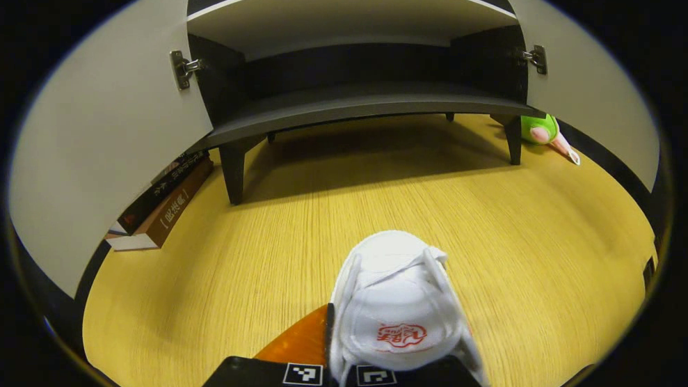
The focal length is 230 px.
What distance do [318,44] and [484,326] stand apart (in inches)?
23.40

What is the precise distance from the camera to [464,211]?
0.758ft

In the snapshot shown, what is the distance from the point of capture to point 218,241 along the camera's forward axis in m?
0.24

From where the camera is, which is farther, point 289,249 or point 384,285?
point 289,249

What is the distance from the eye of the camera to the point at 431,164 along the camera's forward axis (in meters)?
0.32

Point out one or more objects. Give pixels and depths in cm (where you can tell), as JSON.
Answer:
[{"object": "shoe cabinet", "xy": [349, 101], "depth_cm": 22.6}, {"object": "green toy", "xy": [540, 129]}, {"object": "white shoe", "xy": [392, 279], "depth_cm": 14.1}, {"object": "wooden floor", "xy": [529, 237], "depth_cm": 17.8}]

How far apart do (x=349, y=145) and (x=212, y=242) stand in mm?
302

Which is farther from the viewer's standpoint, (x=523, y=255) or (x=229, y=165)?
(x=229, y=165)

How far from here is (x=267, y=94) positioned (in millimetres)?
455

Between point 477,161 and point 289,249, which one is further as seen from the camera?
point 477,161

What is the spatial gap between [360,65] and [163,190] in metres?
0.49

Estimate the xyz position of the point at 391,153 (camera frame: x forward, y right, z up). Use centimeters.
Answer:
(36.8, 8.0, 7.8)

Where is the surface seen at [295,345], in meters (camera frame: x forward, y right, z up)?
(0.078, -0.023, -0.079)

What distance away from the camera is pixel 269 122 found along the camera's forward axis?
21.0 centimetres

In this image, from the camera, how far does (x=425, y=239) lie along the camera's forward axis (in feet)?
0.67

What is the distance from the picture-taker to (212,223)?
276 mm

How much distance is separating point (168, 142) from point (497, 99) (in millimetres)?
385

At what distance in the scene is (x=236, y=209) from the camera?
0.30 meters
